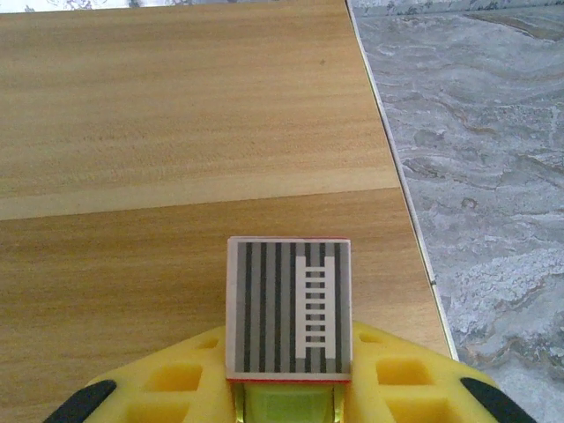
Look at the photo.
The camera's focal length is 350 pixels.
Where along the depth axis is the stripy grey-topped toy at <288, 304>, counting from the camera, in centimetres? Round it. Write numbers in words. -> Seven centimetres
Based on this photo, what's the distance between the point at <96, 290> and the stripy grey-topped toy at <288, 304>, in centimetres? Round it. Write numbers in words. -> Seven centimetres
Does the point at <340, 311> lie farther from the camera than the point at <37, 18>? (Y/N) -> N
